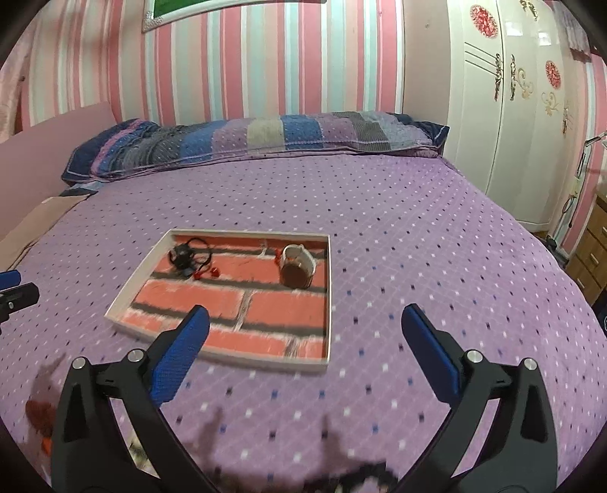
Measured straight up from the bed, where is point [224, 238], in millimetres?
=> 18 millimetres
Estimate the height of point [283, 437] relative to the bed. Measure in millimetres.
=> 0 millimetres
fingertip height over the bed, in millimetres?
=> 161 millimetres
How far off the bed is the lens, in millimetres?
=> 266 millimetres
